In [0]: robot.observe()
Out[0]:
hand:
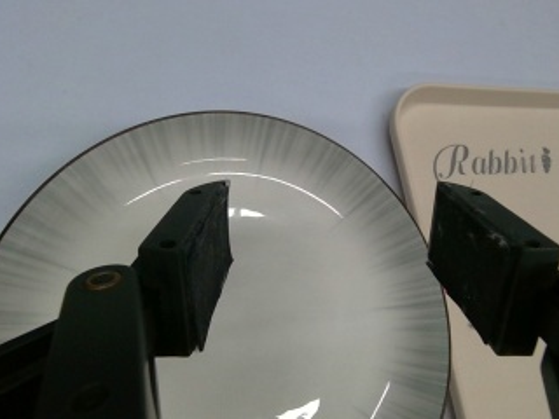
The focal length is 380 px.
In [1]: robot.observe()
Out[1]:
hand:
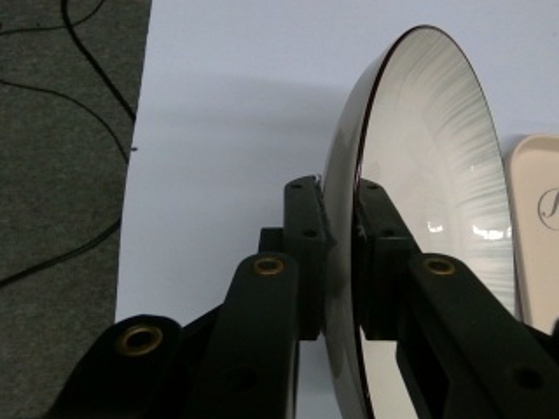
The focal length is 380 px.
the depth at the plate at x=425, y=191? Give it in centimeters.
17.7 cm.
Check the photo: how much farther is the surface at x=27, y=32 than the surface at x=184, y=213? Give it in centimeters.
68.6 cm.
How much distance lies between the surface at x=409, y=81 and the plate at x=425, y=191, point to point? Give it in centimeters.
5.2 cm.
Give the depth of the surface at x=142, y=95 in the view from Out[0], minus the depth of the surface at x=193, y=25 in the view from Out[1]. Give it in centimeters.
-5.5 cm.
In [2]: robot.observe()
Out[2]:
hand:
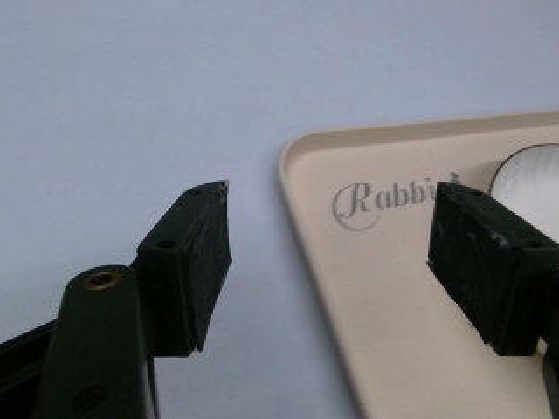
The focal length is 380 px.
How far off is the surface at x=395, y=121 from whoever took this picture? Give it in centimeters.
27.7 cm.
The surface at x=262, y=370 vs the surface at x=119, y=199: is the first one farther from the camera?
No.
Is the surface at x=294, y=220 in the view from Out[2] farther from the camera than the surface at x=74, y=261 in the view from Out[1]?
No.
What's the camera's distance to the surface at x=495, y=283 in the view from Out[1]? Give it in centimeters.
18.4 cm.
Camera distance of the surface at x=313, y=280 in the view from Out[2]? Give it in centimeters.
19.3 cm.
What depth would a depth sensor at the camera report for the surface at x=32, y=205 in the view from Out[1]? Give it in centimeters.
81.9 cm.
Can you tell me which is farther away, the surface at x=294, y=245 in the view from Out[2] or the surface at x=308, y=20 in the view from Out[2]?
The surface at x=308, y=20 in the view from Out[2].
